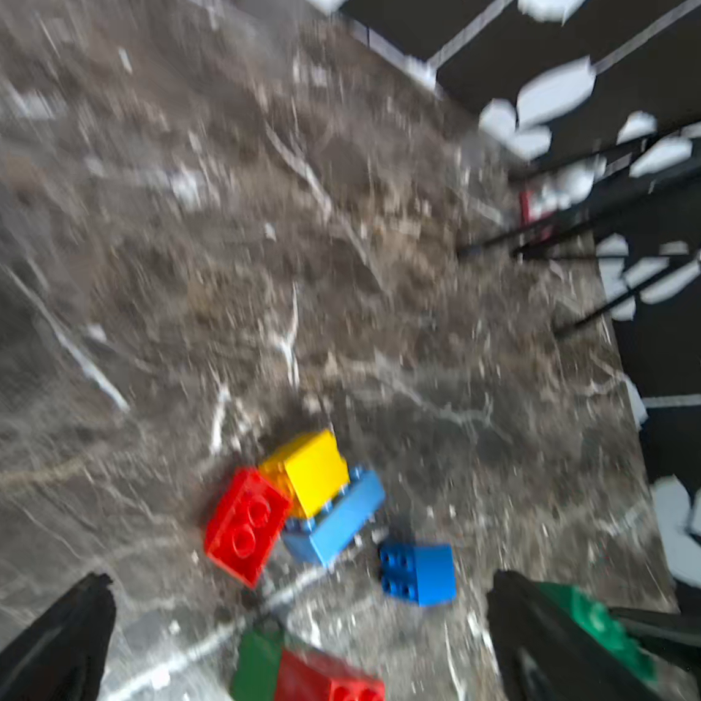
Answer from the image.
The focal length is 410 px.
Operator: If y grows downward from the top of the photo, does the yellow brick located at (307,470) have a smaller y than the green brick located at (262,644)?
Robot: yes
Operator: After rotating the image 180 degrees, would the green brick located at (262,644) be shown higher than the yellow brick located at (307,470)?
Robot: yes
